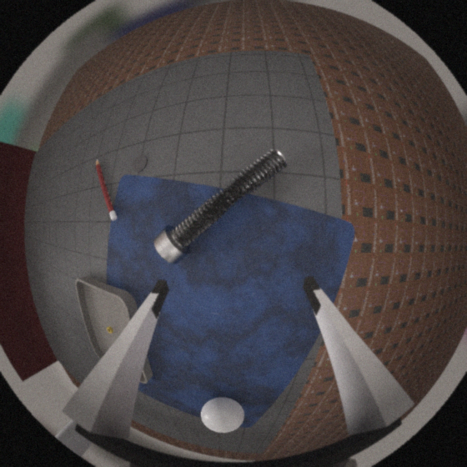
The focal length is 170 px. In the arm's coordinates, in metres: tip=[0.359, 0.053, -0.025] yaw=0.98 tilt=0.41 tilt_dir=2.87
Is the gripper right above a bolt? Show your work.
Bolt: pixel (213, 209)
Spot straight below the gripper: (239, 276)
Offset right in the image ~ -0.017 m
Offset up in the image ~ 0.058 m
Image right, in the arm's axes = (cos(yaw), sin(yaw)) = (cos(0.98), sin(0.98)) = (0.557, 0.830)
Image up, in the arm's axes = (-sin(yaw), cos(yaw)) = (-0.830, 0.557)
Move = offset right * image right + offset up * image up = -0.017 * (0.557, 0.830) + 0.058 * (-0.830, 0.557) = (-0.058, 0.018) m
Target = tip + move = (0.359, 0.053) + (-0.058, 0.018) = (0.301, 0.071) m
Length of the move = sqrt((-0.058)**2 + 0.018**2) = 0.061 m
Lined up (within 0.02 m)? 0.061 >= 0.02, so no
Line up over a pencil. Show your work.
Pencil: pixel (105, 192)
Spot straight below the gripper: (239, 276)
Offset right in the image ~ -0.164 m
Offset up in the image ~ 0.094 m
Image right, in the arm's axes = (cos(yaw), sin(yaw)) = (cos(0.98), sin(0.98)) = (0.557, 0.830)
Image up, in the arm's axes = (-sin(yaw), cos(yaw)) = (-0.830, 0.557)
Move = offset right * image right + offset up * image up = -0.164 * (0.557, 0.830) + 0.094 * (-0.830, 0.557) = (-0.169, -0.084) m
Target = tip + move = (0.359, 0.053) + (-0.169, -0.084) = (0.190, -0.031) m
Length of the move = sqrt((-0.169)**2 + (-0.084)**2) = 0.189 m
Lined up before the move (within 0.02 m)? 0.189 >= 0.02, so no
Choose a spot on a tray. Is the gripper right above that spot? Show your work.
Tray: pixel (106, 315)
Spot straight below the gripper: (239, 276)
Offset right in the image ~ -0.194 m
Offset up in the image ~ -0.076 m
Image right, in the arm's axes = (cos(yaw), sin(yaw)) = (cos(0.98), sin(0.98)) = (0.557, 0.830)
Image up, in the arm's axes = (-sin(yaw), cos(yaw)) = (-0.830, 0.557)
Move = offset right * image right + offset up * image up = -0.194 * (0.557, 0.830) + (-0.076) * (-0.830, 0.557) = (-0.045, -0.203) m
Target = tip + move = (0.359, 0.053) + (-0.045, -0.203) = (0.314, -0.150) m
Length of the move = sqrt((-0.045)**2 + (-0.203)**2) = 0.208 m
Lined up (within 0.02 m)? 0.208 >= 0.02, so no
